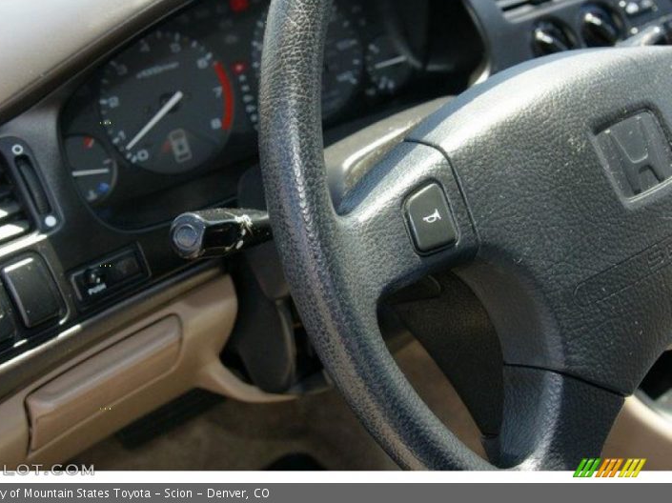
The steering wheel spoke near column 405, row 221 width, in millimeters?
roughly 84 millimeters
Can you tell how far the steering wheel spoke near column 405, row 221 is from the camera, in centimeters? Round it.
roughly 87 centimeters
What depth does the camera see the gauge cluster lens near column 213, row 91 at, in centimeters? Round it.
roughly 111 centimeters
